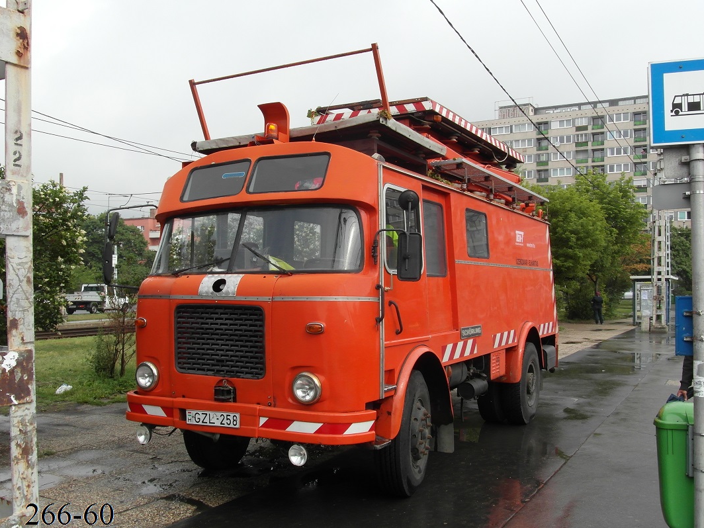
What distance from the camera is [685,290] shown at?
218 feet

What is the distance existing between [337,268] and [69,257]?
24.1 feet

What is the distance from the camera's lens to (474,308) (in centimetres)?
693

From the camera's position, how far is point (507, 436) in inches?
317

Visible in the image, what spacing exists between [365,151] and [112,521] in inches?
149

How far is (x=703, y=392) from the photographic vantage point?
3.79 meters

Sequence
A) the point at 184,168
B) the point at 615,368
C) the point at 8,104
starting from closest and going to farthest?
the point at 8,104 → the point at 184,168 → the point at 615,368

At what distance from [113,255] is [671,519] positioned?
5124 mm

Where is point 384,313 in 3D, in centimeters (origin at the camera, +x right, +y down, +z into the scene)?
(26, 40, 501)

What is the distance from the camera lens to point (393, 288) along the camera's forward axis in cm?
523

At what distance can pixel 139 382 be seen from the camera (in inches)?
211

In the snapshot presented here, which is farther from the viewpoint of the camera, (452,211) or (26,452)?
(452,211)

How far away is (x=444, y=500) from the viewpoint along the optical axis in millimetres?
5541

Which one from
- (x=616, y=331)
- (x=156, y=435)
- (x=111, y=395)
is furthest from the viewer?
(x=616, y=331)

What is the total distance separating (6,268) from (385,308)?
2987 millimetres

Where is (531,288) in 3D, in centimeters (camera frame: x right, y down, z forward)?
(263, 36, 926)

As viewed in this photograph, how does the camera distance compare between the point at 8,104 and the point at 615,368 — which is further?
the point at 615,368

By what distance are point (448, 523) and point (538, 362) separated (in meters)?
4.82

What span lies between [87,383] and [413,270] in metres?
7.82

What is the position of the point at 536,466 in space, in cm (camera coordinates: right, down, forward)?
(193, 212, 663)

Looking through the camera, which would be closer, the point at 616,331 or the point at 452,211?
the point at 452,211

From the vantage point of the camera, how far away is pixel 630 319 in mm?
35644

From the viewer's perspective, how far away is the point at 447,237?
6.50m
